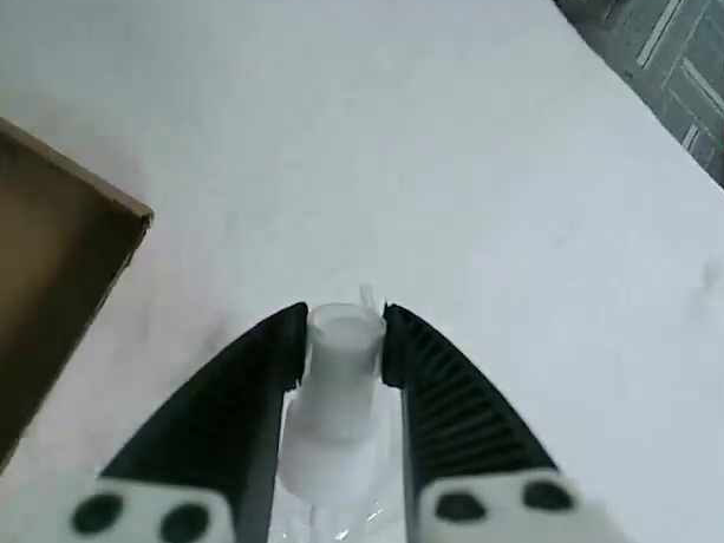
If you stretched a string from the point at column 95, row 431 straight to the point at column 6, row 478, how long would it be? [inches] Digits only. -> 1.6
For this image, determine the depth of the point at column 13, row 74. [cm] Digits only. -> 23.7
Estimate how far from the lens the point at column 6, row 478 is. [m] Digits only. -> 0.241
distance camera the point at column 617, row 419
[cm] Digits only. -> 35.1
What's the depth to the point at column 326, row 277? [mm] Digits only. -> 287
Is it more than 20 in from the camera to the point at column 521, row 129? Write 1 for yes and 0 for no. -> 0
